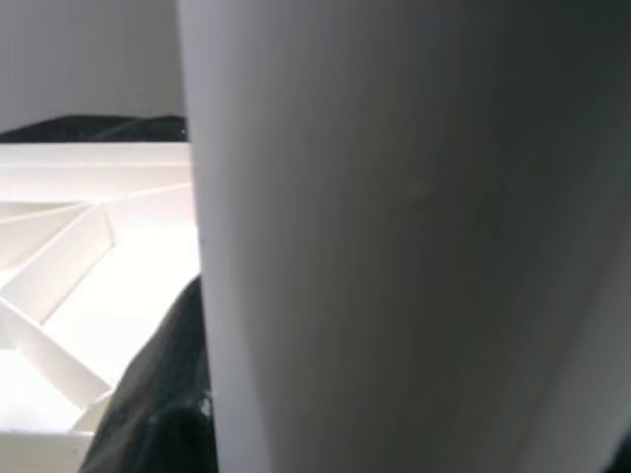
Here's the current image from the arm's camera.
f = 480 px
Prompt: Camera distance of the spot at x=371, y=279?
A: 0.5 in B: 4.7 in C: 1.1 in D: 2.3 in
Response: D: 2.3 in

Prompt: I'd like the distance from the camera to the spot at x=502, y=69.
A: 1.8 in B: 0.7 in C: 3.0 in D: 1.1 in
Response: A: 1.8 in

Prompt: What's the distance to the spot at x=326, y=351 from the camera position?
A: 1.1 in B: 1.6 in C: 2.5 in D: 3.7 in
Response: C: 2.5 in

Prompt: Find the depth of the spot at x=279, y=356.
A: 5.2 in B: 2.5 in
Response: B: 2.5 in

Prompt: From the camera, how far is the spot at x=496, y=419?
A: 2.6 in B: 1.3 in C: 0.6 in D: 5.4 in
Response: A: 2.6 in

Prompt: Looking at this photo, what's the depth of the spot at x=498, y=425?
A: 2.6 in B: 3.8 in
Response: A: 2.6 in

